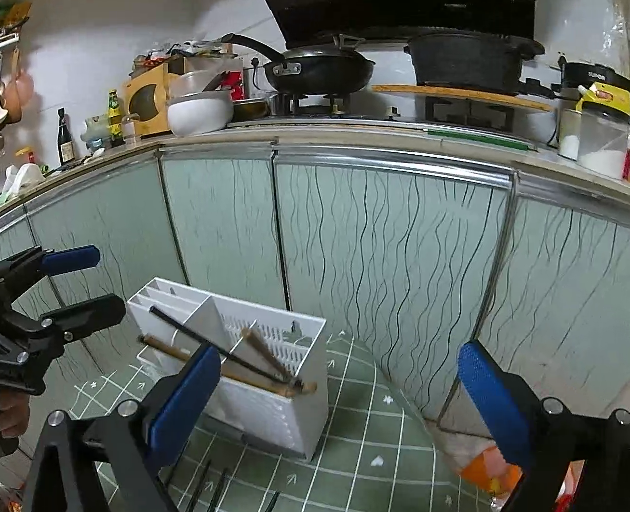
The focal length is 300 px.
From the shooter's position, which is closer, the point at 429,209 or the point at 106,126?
the point at 429,209

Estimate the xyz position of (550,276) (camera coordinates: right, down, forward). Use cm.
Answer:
(38.1, 3.1, 36.9)

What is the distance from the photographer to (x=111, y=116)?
97.2cm

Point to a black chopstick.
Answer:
(182, 327)

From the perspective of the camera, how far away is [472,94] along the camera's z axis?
1.542 feet

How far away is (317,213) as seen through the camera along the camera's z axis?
58.2cm

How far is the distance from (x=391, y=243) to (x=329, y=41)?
0.627 metres

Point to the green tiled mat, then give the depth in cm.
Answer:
(380, 483), 27.1 cm

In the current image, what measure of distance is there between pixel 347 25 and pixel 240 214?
2.533ft

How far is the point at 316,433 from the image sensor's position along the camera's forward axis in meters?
0.312

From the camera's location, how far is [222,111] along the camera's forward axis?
0.691 metres

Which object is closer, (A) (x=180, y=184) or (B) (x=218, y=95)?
(B) (x=218, y=95)

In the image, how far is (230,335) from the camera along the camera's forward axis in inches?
13.50

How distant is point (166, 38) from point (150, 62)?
38.7 centimetres

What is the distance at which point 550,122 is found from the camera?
2.059ft

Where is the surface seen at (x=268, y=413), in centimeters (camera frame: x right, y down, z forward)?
(-4.6, 14.8, 25.0)

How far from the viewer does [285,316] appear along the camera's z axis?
0.954ft

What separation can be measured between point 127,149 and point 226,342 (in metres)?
0.711

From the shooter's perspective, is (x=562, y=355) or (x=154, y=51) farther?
(x=154, y=51)
